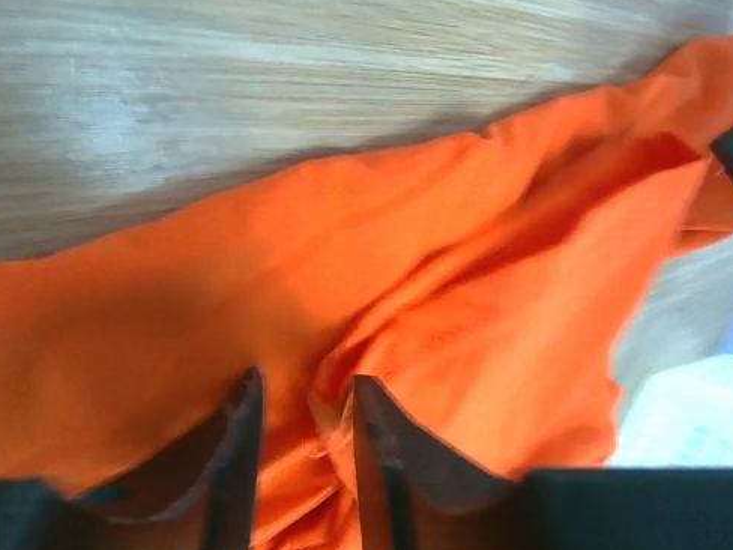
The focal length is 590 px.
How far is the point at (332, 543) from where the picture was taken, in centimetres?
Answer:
18.3 centimetres
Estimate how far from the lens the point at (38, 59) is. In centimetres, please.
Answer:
8.6 centimetres
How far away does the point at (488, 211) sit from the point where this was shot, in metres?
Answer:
0.180 metres
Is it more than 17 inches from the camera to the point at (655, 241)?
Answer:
no
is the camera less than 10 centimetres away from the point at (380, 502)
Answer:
yes
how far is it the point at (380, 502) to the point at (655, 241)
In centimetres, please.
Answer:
19.6 centimetres
